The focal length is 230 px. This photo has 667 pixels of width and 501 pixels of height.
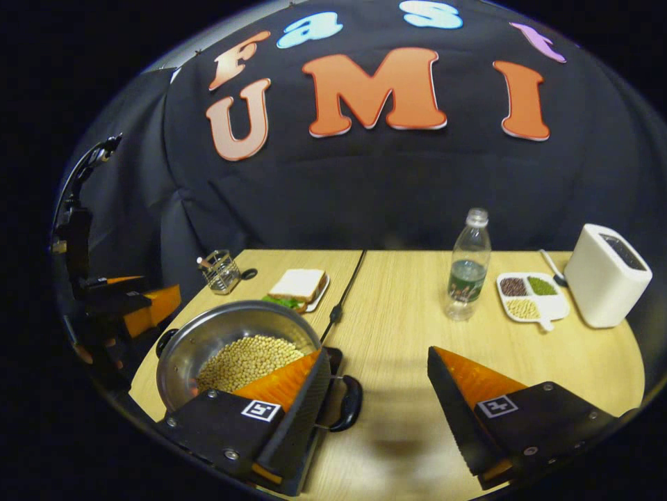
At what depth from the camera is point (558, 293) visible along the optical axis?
0.24 metres

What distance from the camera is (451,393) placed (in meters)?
0.08

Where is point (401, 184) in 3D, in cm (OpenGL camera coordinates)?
(15.4, 17.9, -48.1)

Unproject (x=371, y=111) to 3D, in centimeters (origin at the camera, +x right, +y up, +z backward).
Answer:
(6.5, 34.3, -39.0)

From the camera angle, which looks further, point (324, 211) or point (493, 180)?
point (324, 211)

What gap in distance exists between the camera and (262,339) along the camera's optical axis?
294mm

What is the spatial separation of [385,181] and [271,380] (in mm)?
496

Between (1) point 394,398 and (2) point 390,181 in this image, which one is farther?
(2) point 390,181

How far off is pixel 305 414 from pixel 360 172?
0.52 metres

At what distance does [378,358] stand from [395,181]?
42.2 cm

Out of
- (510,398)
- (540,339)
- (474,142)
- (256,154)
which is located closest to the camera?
(510,398)

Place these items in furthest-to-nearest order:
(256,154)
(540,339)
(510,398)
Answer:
(256,154)
(540,339)
(510,398)

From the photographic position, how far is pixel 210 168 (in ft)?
1.96

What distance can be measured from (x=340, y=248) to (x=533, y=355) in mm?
537

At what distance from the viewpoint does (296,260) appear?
0.53 metres

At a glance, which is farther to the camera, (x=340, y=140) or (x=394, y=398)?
(x=340, y=140)

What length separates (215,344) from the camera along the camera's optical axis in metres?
0.28

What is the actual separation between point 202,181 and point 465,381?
0.82 metres

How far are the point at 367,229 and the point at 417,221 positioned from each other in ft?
0.42

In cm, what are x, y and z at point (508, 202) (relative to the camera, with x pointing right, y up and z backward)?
(43.0, 14.3, -41.8)

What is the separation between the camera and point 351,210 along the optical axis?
54.9 cm

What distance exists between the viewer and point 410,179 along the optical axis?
46.8cm

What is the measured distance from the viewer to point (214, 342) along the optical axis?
285 millimetres
